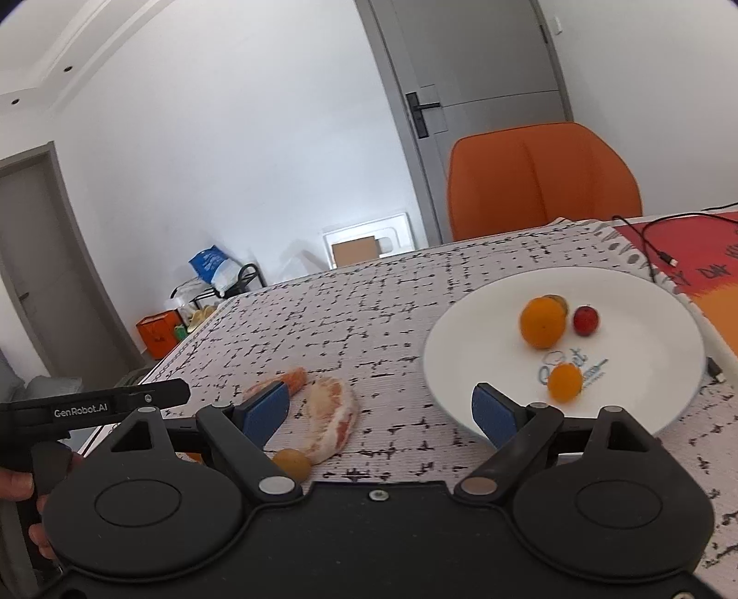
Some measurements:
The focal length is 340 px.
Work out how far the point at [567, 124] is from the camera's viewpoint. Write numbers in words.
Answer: sixty-seven centimetres
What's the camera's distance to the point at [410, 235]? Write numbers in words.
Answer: one hundred seventy-five centimetres
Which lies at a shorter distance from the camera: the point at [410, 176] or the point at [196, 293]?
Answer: the point at [410, 176]
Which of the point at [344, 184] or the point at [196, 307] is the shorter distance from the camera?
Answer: the point at [344, 184]
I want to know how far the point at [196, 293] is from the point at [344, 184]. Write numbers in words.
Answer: one hundred fifteen centimetres
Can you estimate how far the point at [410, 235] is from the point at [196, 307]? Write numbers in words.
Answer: one hundred forty-two centimetres
